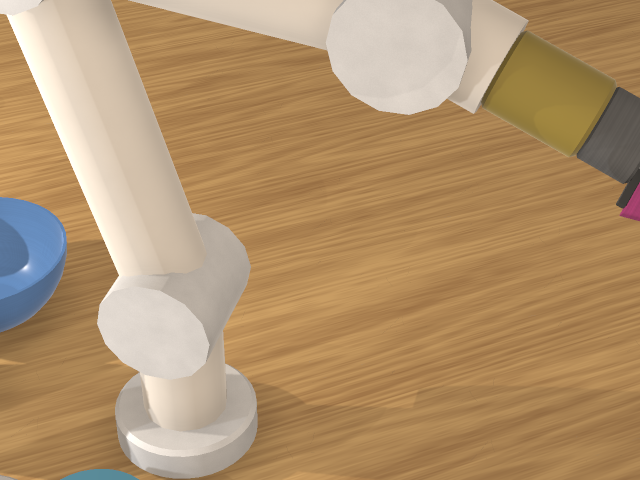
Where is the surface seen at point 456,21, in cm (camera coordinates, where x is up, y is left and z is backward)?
(13.9, -8.7, -79.3)

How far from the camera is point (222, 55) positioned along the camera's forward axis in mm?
1676

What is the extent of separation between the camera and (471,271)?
51.23 inches

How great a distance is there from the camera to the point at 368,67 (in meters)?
0.829

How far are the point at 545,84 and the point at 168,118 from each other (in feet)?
2.641

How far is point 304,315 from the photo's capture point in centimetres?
124.4

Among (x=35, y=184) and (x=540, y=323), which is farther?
(x=35, y=184)

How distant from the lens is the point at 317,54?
1.678 m

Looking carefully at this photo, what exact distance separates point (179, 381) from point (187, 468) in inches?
3.19

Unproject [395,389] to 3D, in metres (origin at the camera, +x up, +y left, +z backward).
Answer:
(-0.139, -0.070, -1.160)

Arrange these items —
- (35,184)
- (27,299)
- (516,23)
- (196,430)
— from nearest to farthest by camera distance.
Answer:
(516,23)
(196,430)
(27,299)
(35,184)

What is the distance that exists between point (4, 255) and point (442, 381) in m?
0.473

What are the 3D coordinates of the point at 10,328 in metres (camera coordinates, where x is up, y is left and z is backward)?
(-0.085, 0.299, -1.200)

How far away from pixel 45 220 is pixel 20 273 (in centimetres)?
6.5

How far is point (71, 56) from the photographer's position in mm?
871

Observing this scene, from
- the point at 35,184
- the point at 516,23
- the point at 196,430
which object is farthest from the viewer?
the point at 35,184

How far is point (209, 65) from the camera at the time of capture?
1654 millimetres

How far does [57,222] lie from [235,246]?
0.938 ft

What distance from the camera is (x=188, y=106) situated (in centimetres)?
156.9

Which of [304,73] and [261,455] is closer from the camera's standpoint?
[261,455]

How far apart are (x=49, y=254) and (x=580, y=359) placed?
0.540 meters

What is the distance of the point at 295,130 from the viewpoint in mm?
1524
